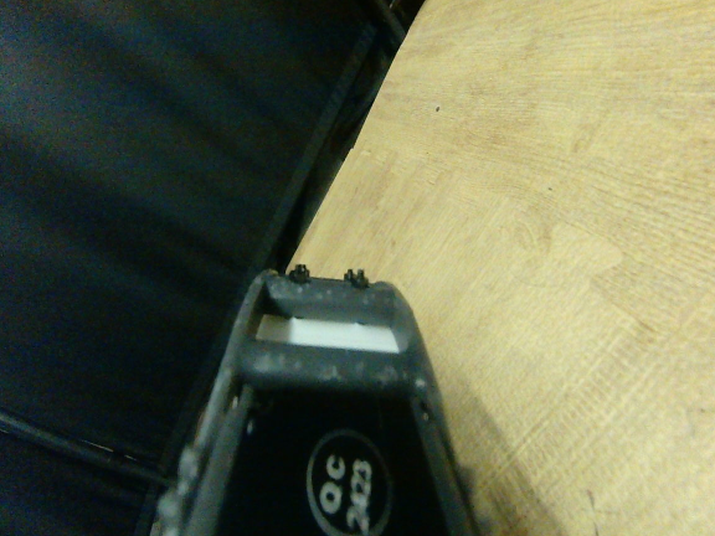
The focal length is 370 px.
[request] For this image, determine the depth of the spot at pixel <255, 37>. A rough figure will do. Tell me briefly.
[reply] The distance between the lens and the spot at pixel <255, 37> is 42 centimeters.
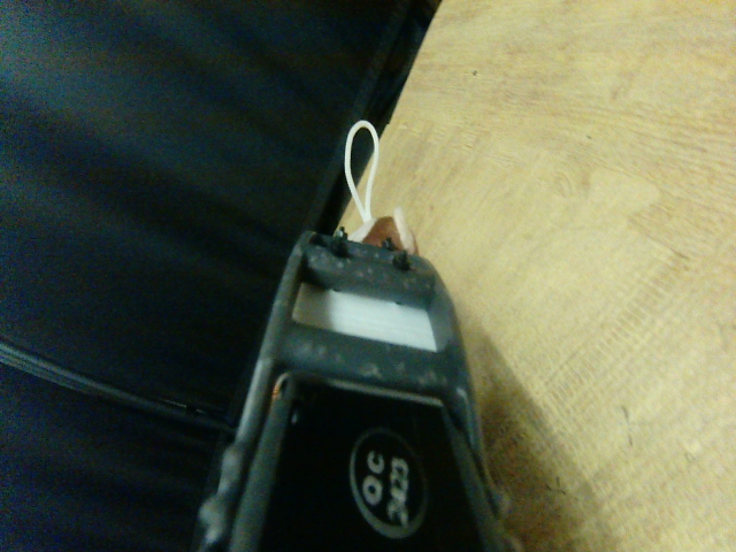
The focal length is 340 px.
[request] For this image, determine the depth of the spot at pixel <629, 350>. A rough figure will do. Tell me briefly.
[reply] The distance between the lens and the spot at pixel <629, 350> is 14 centimeters.
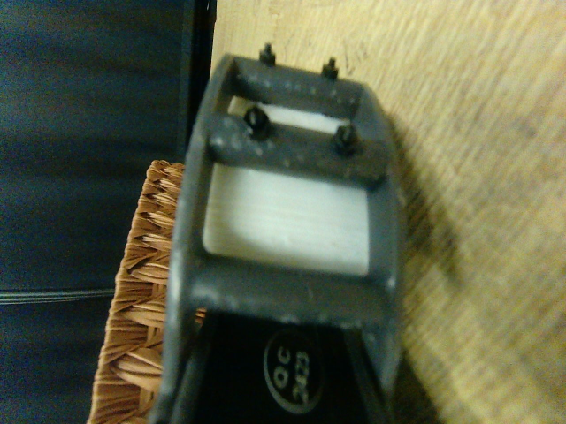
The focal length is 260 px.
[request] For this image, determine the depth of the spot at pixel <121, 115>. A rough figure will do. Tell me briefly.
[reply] The distance between the lens and the spot at pixel <121, 115> is 51 centimeters.
